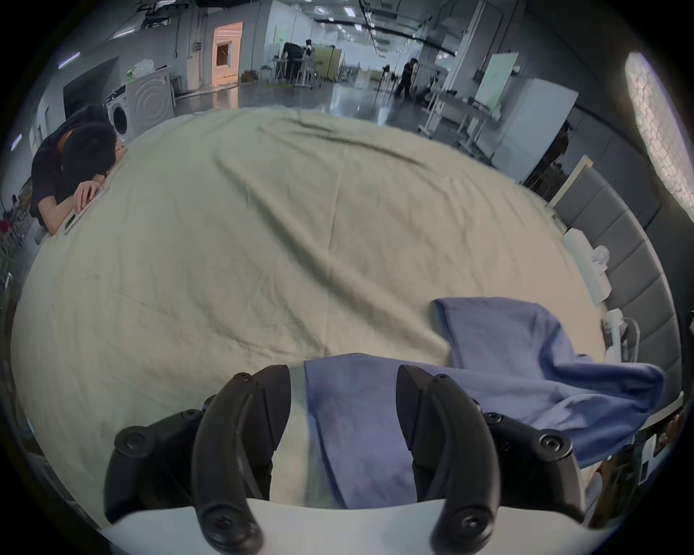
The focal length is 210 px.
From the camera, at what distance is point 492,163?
94.23 inches

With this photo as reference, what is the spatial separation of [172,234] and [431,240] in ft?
1.064

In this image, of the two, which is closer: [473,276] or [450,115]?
[473,276]

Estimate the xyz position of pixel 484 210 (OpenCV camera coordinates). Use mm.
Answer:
(288, -144, 355)

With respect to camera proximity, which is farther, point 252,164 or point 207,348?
point 252,164

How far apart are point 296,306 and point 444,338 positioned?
5.50 inches

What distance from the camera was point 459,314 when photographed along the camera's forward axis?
19.6 cm

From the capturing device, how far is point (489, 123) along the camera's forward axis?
238.5 centimetres

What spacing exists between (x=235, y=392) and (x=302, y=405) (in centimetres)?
7.6

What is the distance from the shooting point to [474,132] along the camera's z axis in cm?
233.9

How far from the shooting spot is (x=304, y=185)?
0.266 metres

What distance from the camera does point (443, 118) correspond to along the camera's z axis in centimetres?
389.2

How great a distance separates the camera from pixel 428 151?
474 mm

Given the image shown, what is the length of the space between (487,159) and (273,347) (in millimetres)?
3931

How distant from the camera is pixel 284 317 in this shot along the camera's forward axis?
16.1cm

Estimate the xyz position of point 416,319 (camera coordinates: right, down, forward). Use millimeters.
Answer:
(65, 39, 184)

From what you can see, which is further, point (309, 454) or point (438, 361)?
point (438, 361)
